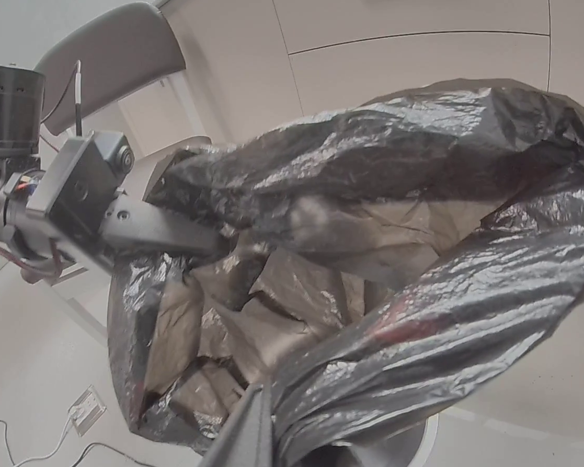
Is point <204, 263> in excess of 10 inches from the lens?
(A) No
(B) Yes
(A)
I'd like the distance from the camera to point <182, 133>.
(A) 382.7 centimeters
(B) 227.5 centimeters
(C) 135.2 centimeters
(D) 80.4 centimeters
(D)
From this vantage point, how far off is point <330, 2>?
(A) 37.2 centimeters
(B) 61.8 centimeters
(A)
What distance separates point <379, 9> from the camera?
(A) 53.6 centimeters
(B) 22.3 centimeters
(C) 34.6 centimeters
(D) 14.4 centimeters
(C)
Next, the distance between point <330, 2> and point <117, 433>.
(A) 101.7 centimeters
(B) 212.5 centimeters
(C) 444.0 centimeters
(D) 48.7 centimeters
(A)
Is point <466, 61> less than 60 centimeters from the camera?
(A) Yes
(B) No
(A)
